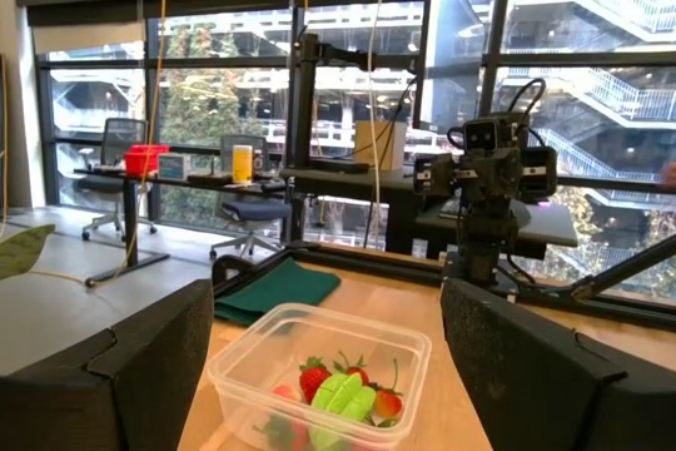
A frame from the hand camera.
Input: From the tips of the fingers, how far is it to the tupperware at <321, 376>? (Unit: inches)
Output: About 12.5 inches.
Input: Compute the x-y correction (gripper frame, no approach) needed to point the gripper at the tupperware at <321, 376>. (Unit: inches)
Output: Right by 0.7 inches, down by 8.6 inches.
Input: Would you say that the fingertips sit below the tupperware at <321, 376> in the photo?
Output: No.
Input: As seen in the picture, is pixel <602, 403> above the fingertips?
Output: No.
